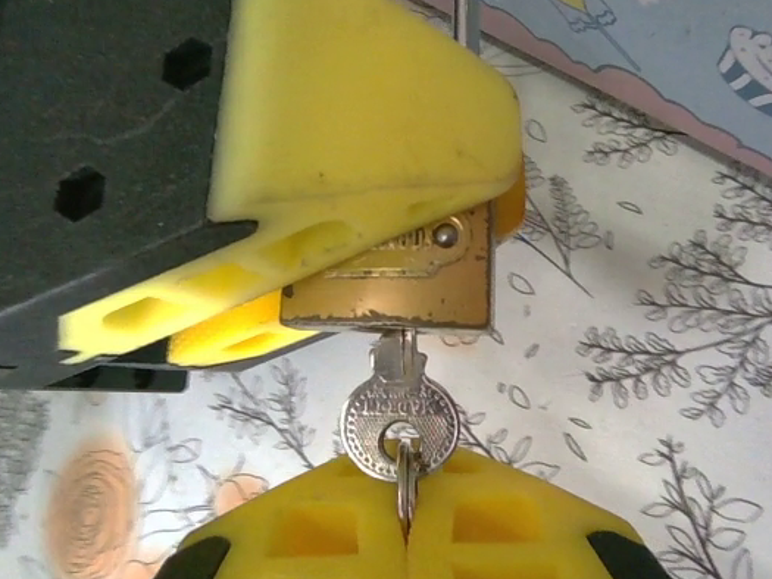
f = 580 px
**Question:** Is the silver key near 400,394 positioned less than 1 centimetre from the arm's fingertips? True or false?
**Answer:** false

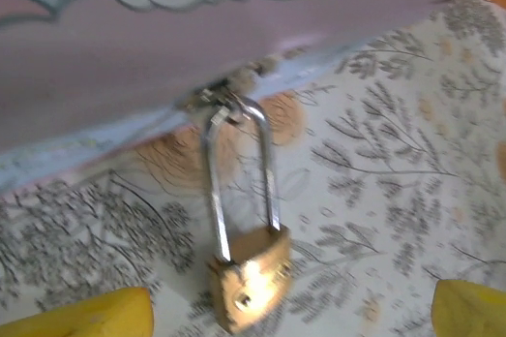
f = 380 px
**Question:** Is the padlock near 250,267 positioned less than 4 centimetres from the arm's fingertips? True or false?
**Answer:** true

